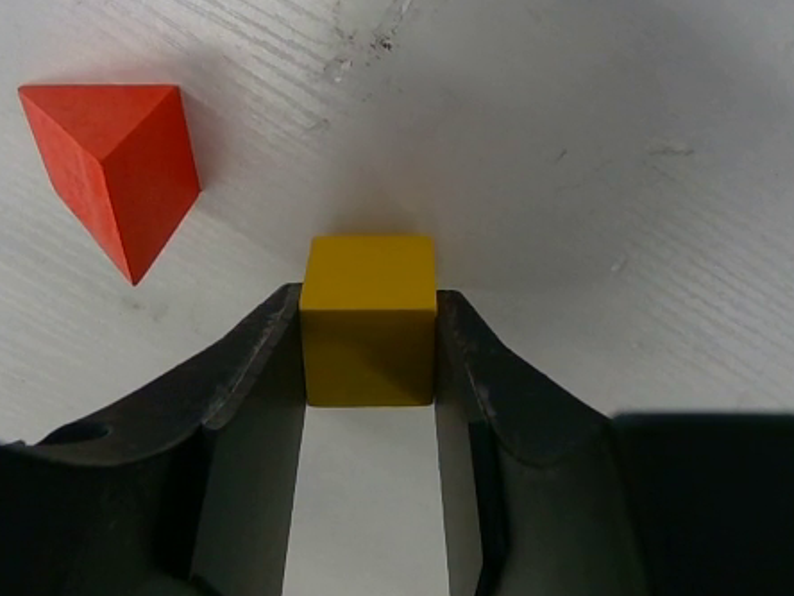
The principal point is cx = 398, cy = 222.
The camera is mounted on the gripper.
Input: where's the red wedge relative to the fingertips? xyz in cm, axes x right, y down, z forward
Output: (-4.1, -2.5, -3.6)
